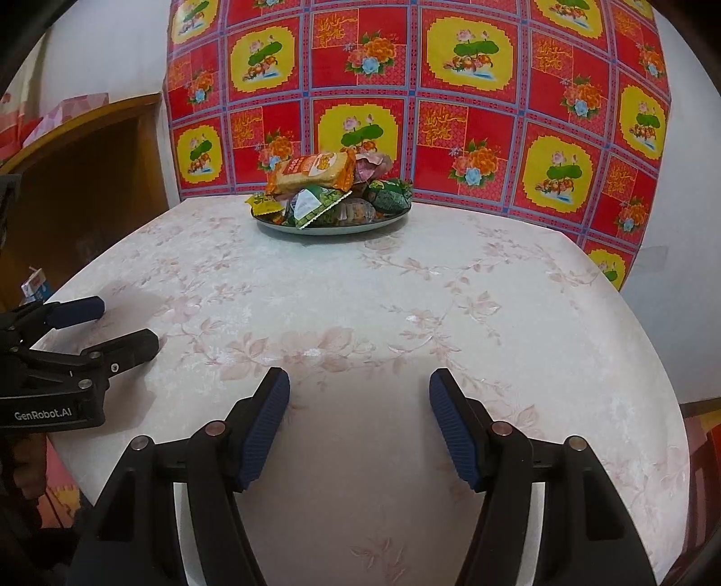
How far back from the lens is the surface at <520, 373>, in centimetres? 12.9 cm
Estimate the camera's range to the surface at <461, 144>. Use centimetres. 30.9 cm
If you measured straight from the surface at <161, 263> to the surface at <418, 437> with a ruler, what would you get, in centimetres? 26.9 cm
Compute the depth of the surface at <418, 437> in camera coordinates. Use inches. 4.1 in
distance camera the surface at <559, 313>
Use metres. 0.165 m
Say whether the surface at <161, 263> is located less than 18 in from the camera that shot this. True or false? true
